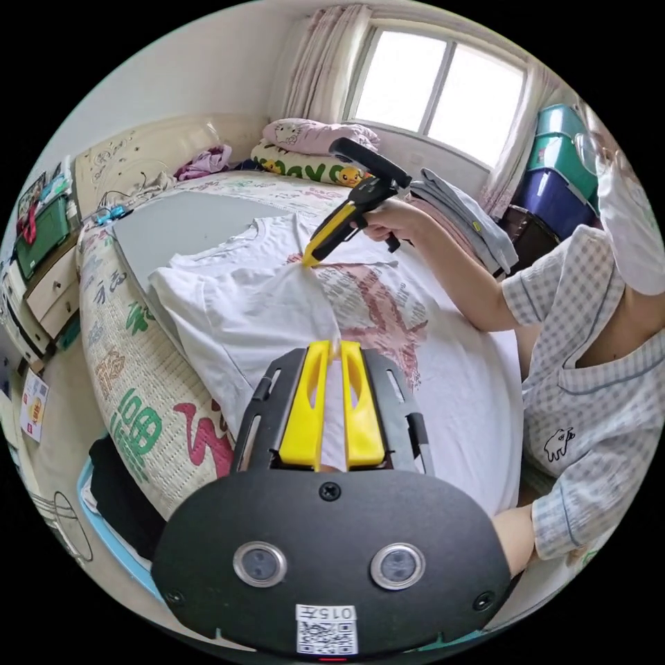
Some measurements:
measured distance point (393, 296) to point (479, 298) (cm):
16.1
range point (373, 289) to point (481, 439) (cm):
29.1
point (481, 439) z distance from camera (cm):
19.4
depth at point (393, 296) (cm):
33.3
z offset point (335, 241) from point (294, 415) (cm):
18.2
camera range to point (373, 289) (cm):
33.3
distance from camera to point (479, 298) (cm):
28.8
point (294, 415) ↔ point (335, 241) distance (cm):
24.9
